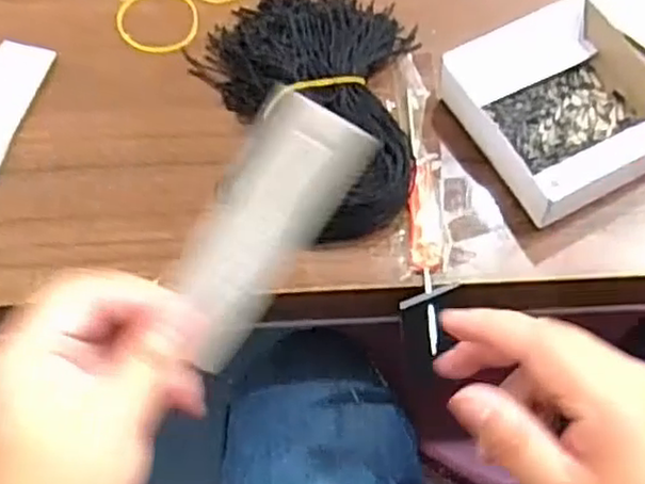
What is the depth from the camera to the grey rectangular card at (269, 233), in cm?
28.6
